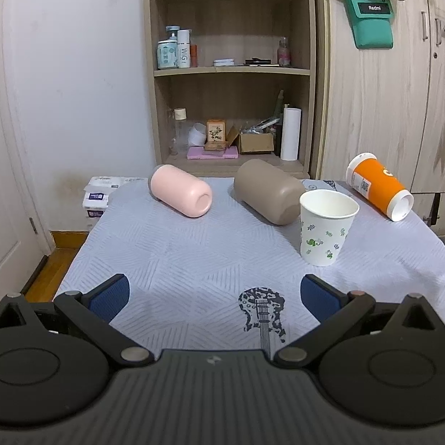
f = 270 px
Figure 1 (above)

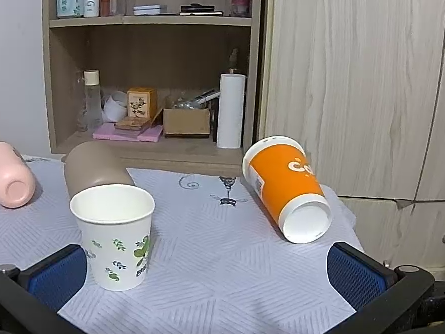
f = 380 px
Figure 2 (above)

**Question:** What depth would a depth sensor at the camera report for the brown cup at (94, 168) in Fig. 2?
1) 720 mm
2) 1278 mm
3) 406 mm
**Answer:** 3) 406 mm

